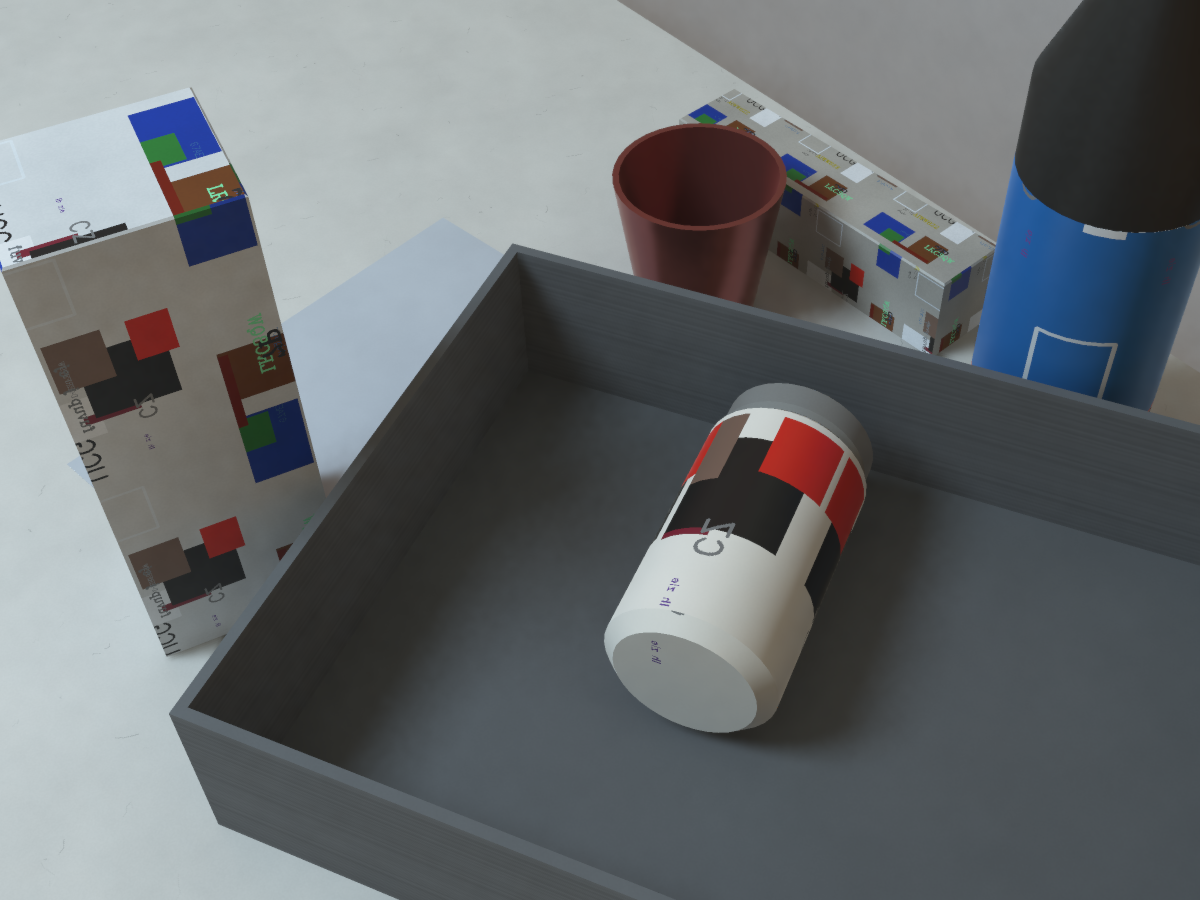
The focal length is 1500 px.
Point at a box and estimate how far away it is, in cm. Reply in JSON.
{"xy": [866, 234], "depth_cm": 69.8}
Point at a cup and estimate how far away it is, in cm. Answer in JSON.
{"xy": [700, 194], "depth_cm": 72.9}
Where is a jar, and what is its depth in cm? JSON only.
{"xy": [742, 560], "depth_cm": 54.0}
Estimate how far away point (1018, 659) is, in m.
0.588
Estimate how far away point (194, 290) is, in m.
0.491
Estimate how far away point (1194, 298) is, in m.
0.997
